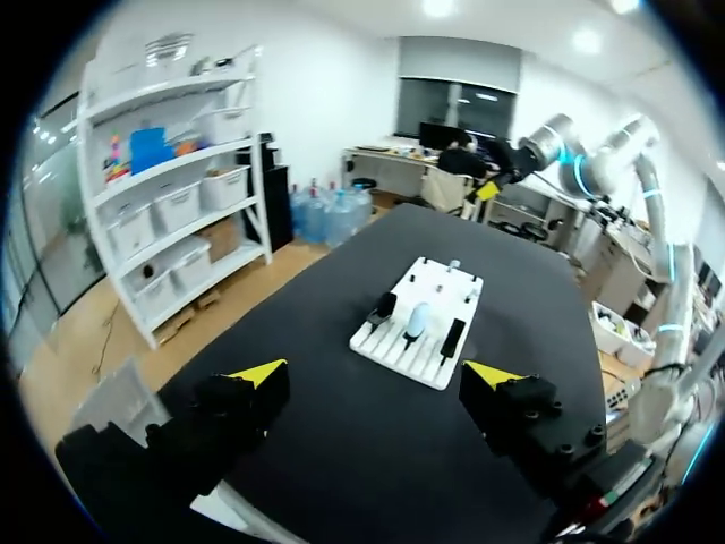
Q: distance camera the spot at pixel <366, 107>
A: 253 centimeters
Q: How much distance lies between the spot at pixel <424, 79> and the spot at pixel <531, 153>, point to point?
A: 303 centimeters
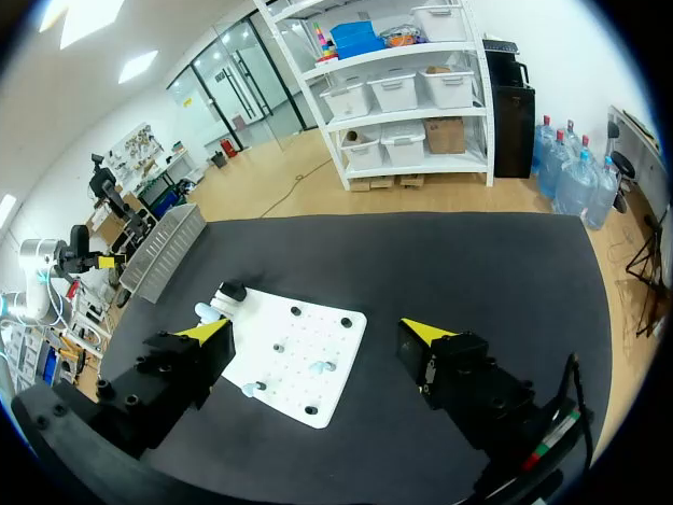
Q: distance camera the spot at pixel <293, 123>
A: 321 centimeters
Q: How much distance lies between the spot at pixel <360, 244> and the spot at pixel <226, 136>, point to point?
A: 444 centimeters
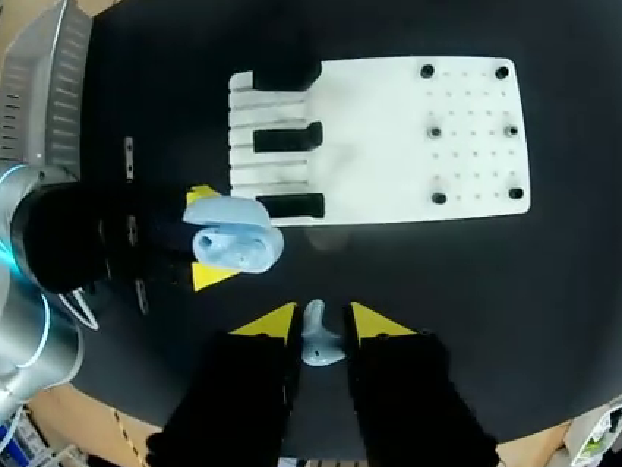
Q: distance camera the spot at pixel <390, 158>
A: 27 centimeters
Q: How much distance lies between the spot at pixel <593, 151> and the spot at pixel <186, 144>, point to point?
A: 45 centimeters
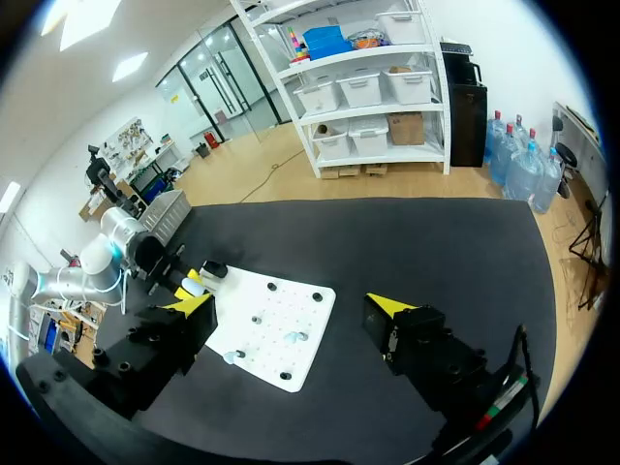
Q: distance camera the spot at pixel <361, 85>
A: 105 centimeters
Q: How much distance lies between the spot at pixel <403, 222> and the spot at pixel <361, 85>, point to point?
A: 118 centimeters
